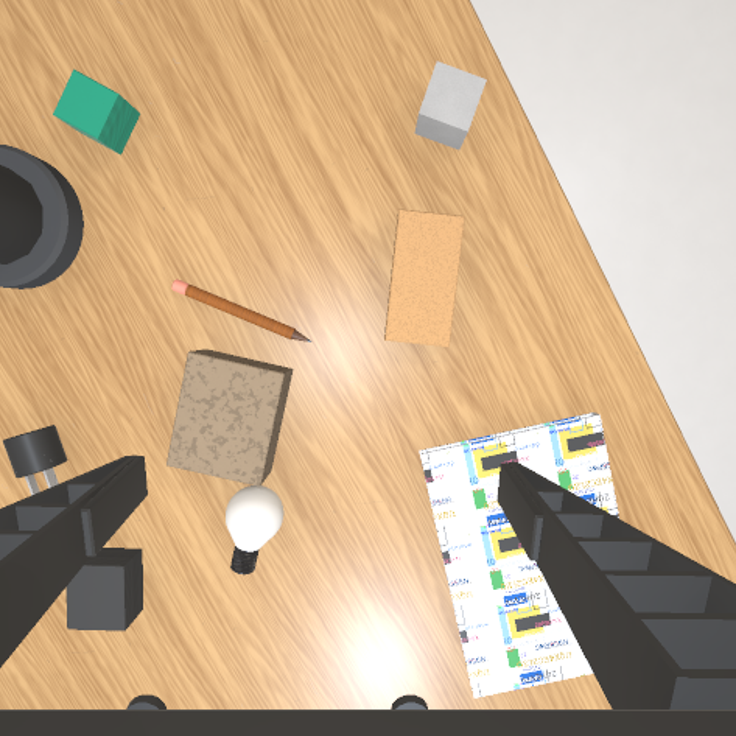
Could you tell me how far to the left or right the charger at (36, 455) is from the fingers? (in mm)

left 200 mm

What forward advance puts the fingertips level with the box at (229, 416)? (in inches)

approximately 6.3 in

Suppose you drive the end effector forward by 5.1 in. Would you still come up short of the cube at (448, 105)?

yep

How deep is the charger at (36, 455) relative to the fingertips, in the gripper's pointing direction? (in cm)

approximately 16.8 cm

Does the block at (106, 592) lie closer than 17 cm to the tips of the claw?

nope

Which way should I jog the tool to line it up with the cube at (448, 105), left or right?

right

